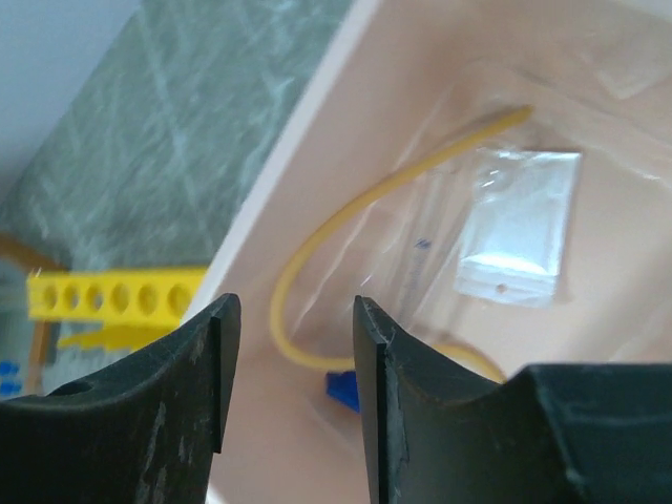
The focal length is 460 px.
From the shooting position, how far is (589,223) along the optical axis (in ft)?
0.919

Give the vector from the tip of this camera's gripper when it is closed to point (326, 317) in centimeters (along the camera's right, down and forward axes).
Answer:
(0.5, 3.1, 19.0)

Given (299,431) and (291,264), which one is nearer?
(291,264)

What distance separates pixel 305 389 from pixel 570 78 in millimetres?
257

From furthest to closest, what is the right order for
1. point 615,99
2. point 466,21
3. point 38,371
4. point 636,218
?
point 38,371, point 636,218, point 615,99, point 466,21

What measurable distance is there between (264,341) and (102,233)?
0.295 metres

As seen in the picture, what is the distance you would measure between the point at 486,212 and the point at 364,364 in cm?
21.7

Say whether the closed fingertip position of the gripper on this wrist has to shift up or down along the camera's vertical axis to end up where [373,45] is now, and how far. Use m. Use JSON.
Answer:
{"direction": "up", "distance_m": 0.108}

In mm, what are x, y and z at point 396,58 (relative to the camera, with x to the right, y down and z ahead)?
(28, -92, 217)

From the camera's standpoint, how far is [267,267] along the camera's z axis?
24.8cm

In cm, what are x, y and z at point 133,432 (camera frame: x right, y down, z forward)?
(-3.0, 2.6, 6.5)

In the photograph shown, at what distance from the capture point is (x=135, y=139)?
0.462 meters

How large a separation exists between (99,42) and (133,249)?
0.735 feet

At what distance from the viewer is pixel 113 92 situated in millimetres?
477

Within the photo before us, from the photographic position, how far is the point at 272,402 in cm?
31.0

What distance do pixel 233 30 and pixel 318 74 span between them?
0.250 metres

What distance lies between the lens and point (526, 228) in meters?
0.293

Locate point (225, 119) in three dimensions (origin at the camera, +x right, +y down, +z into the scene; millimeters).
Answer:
(-101, -121, 408)

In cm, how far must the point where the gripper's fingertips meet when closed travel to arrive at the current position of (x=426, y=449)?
9.1

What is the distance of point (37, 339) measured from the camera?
0.512 metres

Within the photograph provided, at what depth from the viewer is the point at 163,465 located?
0.257 feet

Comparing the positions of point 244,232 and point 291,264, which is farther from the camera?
point 291,264

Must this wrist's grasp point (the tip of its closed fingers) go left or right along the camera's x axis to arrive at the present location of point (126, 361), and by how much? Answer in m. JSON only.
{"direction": "left", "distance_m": 0.030}

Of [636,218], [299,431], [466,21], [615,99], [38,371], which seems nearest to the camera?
[466,21]

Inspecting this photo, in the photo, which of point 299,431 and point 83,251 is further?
point 83,251

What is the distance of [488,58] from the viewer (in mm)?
246

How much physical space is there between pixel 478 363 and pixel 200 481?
0.242m
